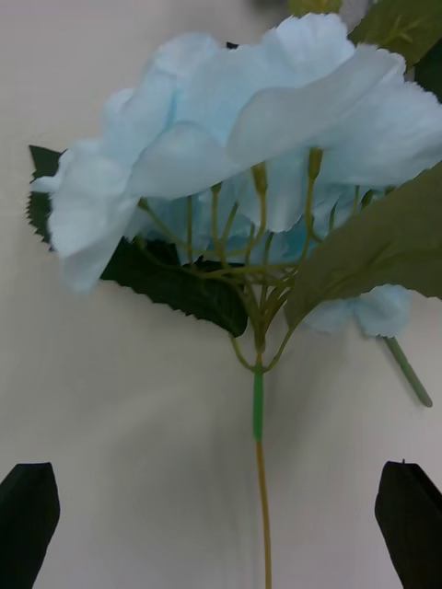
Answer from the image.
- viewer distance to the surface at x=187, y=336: 0.18 metres
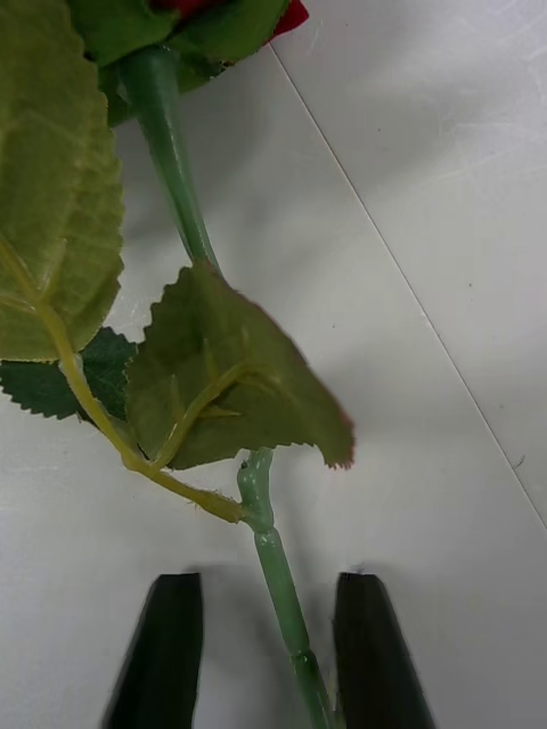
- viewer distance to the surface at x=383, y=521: 0.11 metres
